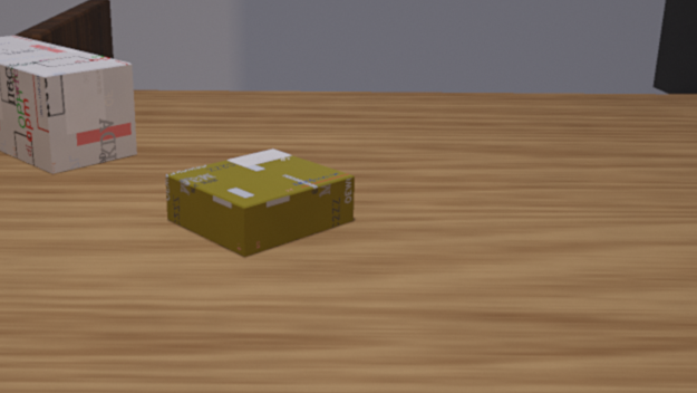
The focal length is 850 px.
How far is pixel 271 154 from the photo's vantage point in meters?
0.541

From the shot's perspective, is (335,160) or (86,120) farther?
(335,160)

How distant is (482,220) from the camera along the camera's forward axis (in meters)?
0.523

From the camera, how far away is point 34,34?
134.6 cm

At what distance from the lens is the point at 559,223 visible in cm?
52.2

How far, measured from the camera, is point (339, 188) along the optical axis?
498 millimetres

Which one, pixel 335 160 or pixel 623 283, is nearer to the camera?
pixel 623 283

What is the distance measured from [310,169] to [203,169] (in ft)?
0.214

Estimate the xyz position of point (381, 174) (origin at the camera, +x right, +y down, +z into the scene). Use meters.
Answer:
(0.024, -0.016, 0.605)

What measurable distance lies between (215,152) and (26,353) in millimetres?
311

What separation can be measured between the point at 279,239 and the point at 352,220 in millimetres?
59

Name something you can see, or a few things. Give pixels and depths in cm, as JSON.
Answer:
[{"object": "box", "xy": [259, 200], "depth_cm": 45.9}]

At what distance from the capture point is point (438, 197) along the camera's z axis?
1.845 ft

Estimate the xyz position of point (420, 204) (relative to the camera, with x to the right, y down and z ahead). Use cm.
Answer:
(4.6, 0.5, 54.7)

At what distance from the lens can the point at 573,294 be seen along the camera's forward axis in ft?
1.408

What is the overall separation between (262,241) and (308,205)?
3.6 cm

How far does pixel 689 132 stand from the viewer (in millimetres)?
739

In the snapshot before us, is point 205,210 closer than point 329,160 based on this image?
Yes
